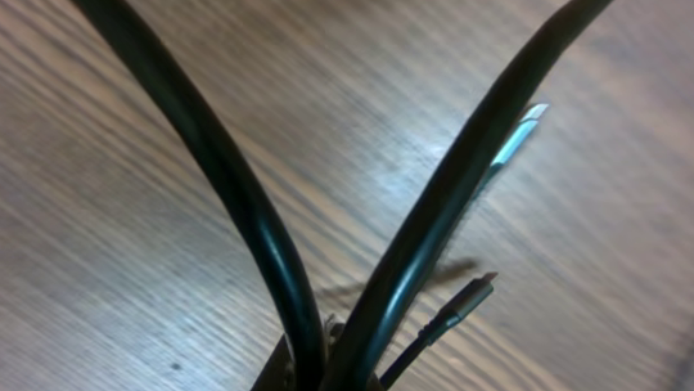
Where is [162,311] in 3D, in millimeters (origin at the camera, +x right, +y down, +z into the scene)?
(-82, 52, 181)

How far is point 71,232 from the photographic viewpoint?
17.0 centimetres

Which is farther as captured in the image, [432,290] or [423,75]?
[432,290]

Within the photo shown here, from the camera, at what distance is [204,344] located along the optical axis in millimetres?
186

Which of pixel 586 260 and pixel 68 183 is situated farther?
pixel 586 260

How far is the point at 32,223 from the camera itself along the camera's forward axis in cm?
16.7

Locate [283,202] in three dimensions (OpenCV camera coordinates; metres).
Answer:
(-0.027, 0.003, 0.175)

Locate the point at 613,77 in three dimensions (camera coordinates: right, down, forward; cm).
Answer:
(10.9, -4.8, 17.4)

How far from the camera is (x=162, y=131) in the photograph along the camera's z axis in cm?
16.4

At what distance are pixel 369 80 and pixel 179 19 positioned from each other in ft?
0.252

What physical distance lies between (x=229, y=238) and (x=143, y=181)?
0.139 feet

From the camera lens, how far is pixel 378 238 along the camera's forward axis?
0.181m

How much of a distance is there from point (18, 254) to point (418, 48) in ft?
0.615

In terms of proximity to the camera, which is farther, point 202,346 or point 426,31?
point 202,346

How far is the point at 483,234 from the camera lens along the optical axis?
0.185 meters

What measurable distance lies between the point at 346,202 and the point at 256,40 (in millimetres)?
74

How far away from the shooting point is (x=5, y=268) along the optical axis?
171mm

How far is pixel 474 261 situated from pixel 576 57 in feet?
0.307

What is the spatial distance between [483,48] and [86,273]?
0.625ft

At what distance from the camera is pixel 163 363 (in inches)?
7.33

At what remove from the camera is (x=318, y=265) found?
0.182 metres
